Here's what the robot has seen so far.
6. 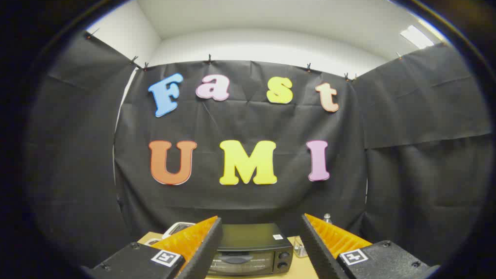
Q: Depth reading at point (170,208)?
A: Roughly 81.3 cm
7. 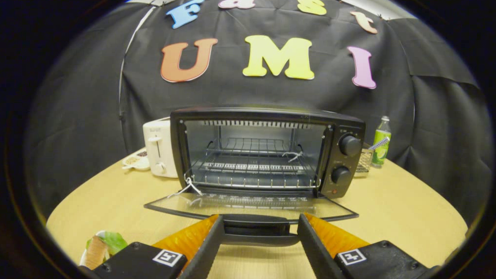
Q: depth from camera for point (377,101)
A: Roughly 66.0 cm
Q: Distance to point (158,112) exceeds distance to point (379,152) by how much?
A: Roughly 33.3 cm
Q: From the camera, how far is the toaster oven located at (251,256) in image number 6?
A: Roughly 36.8 cm
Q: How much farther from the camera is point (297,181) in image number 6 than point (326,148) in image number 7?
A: 68.8 cm
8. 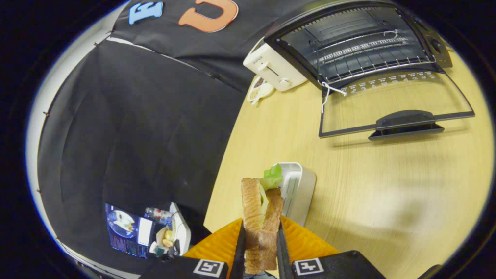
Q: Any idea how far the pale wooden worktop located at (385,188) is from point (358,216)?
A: Roughly 5.7 cm
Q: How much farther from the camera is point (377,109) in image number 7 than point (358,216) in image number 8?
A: 51.9 cm
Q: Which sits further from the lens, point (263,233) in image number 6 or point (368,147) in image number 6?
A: Point (368,147) in image number 6
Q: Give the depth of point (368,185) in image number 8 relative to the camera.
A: Roughly 16.3 cm
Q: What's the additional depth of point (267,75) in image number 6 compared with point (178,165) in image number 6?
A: Roughly 28.3 cm
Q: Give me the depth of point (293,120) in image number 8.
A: Roughly 36.6 cm
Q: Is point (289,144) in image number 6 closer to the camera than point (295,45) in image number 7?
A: No
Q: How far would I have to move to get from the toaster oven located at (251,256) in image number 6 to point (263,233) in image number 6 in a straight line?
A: Roughly 15.4 cm
